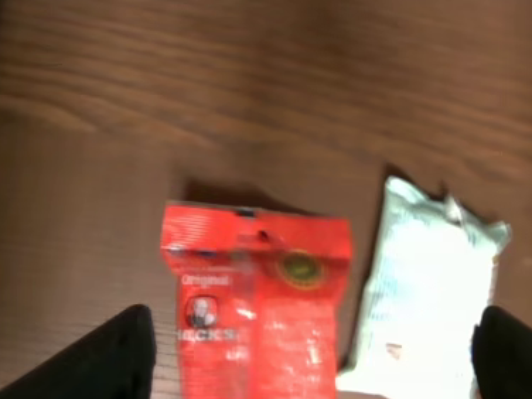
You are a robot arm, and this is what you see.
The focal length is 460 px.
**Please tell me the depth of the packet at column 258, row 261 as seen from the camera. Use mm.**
The packet at column 258, row 261 has a depth from the camera of 260 millimeters.

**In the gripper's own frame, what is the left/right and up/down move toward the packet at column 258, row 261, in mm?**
The alignment correction needed for the packet at column 258, row 261 in the gripper's own frame is 29 millimeters to the left and 89 millimeters down.

